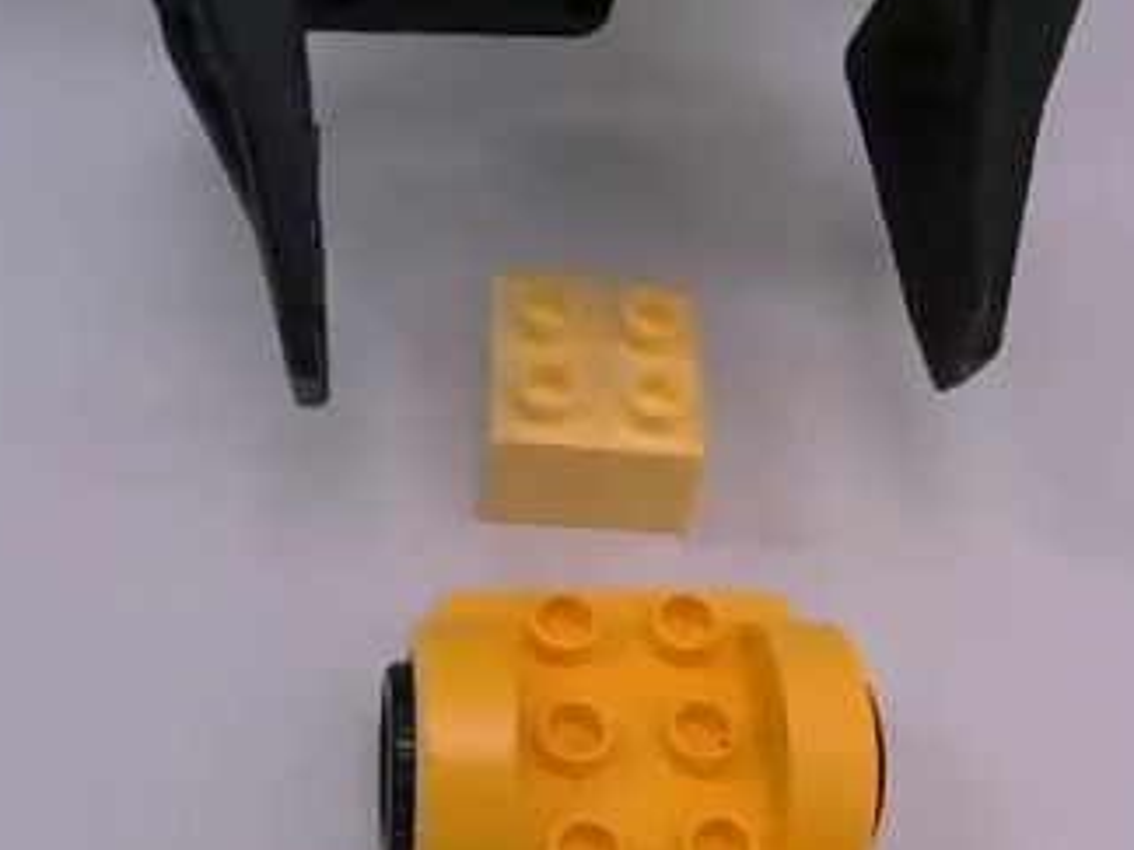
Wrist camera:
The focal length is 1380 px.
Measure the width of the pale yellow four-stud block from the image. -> Approx. 31 mm
